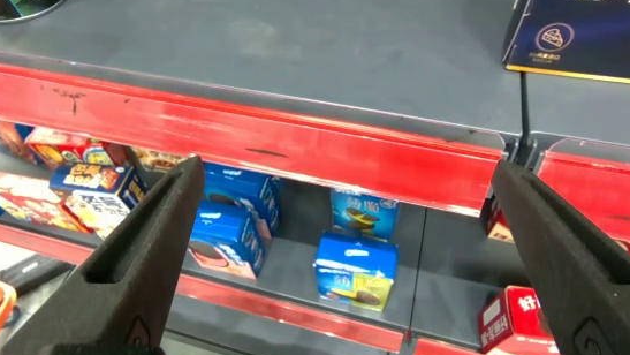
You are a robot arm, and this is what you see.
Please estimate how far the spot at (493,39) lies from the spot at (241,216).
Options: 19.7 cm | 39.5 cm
39.5 cm
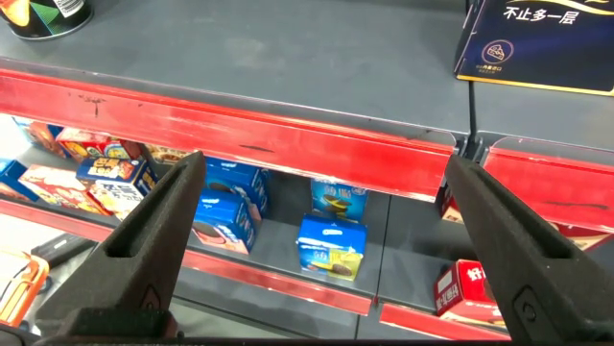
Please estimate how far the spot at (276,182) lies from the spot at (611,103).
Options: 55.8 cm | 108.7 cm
55.8 cm
